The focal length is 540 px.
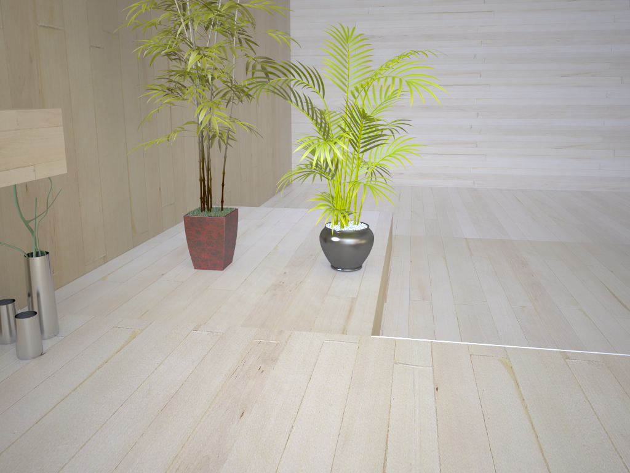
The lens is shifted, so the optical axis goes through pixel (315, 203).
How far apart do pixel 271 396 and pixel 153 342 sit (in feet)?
1.78

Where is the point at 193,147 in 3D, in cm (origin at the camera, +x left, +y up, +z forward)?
(83, 38, 373)

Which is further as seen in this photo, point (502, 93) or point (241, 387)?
point (502, 93)

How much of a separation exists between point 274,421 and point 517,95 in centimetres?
567

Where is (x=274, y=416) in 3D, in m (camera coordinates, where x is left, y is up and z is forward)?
(0.11, -0.55, 1.40)

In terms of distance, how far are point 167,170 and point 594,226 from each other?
3.47 m

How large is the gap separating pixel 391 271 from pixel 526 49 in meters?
3.93

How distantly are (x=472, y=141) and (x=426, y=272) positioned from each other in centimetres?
343

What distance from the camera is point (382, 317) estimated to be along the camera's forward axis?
2.69m

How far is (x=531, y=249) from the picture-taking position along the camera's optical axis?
386cm

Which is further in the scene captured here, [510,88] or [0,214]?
[510,88]

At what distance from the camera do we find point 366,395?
149cm

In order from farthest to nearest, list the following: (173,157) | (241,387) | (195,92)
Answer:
(173,157) > (195,92) > (241,387)

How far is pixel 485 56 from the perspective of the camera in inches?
243

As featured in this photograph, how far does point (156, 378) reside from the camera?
1588 mm

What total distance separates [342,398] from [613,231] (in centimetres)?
371

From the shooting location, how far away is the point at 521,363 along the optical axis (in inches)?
65.9

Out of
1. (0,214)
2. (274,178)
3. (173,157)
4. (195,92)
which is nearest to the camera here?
(0,214)

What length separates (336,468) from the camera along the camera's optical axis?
1.20 metres

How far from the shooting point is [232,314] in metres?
2.05

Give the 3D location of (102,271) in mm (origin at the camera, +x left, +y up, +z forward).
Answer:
(996, -319, 2552)

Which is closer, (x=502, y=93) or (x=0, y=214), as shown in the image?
(x=0, y=214)

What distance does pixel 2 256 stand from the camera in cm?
201
